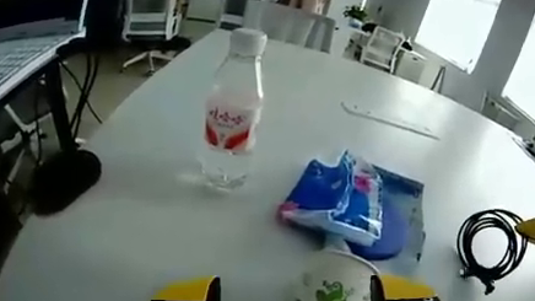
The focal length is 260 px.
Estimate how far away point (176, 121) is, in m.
0.370
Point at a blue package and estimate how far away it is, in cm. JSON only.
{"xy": [339, 198], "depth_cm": 27.6}
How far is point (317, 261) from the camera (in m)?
0.191
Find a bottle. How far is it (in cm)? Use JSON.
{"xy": [234, 102], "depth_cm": 22.0}
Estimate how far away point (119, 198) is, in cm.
23.2
